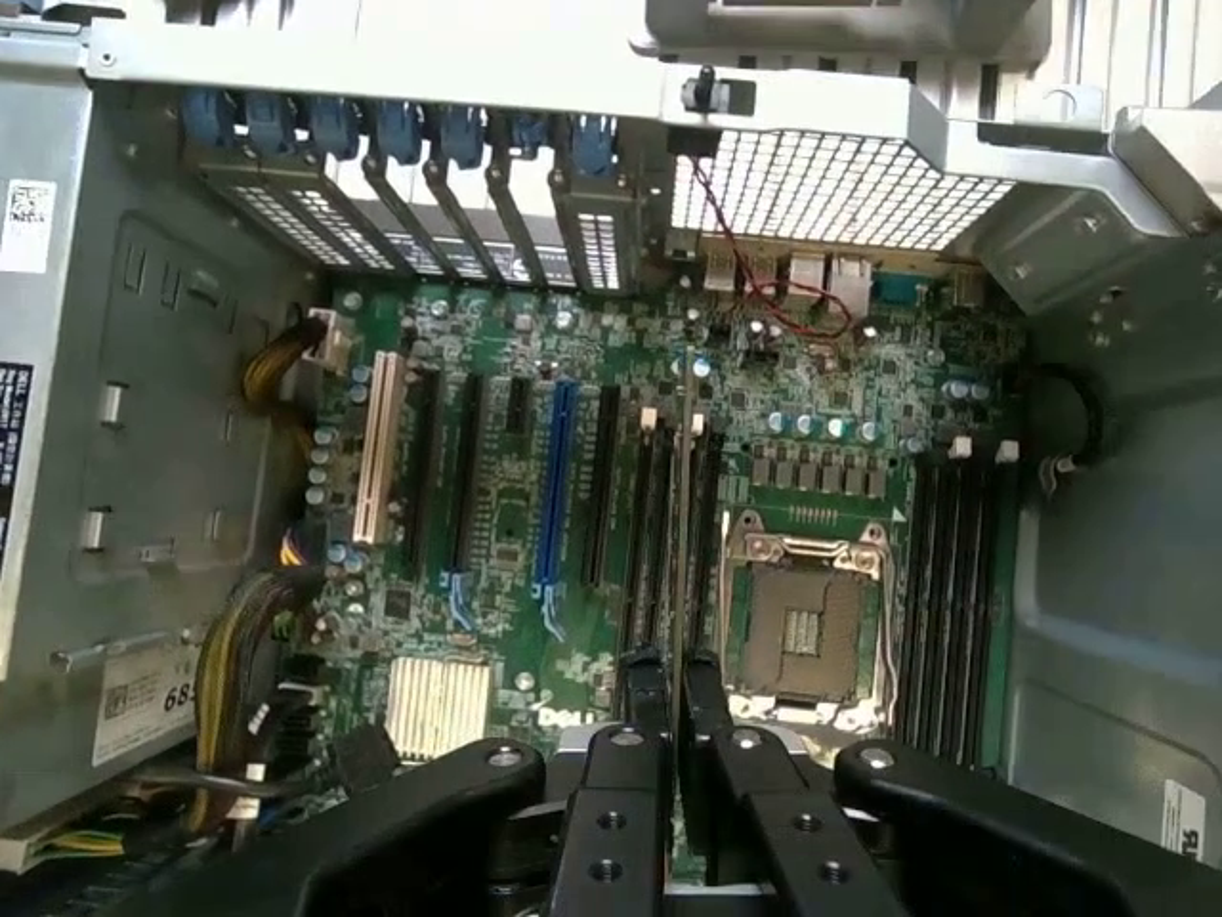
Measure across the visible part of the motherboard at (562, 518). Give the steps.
True size ≈ 27.3 cm
Edge pixels: (302, 522), (913, 513)
Apparent size = √((913 − 302)² + (522 − 513)²) = 611 px
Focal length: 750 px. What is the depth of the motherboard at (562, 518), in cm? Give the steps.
Depth = focal length × true size / apparent size = 750 × 27.3 / 611 = 33.5 cm
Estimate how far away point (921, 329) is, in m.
0.342
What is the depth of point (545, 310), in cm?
34.9
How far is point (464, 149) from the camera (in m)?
0.229
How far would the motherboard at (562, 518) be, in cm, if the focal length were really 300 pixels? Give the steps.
Depth = focal length × true size / apparent size = 300 × 27.3 / 611 = 13.4 cm
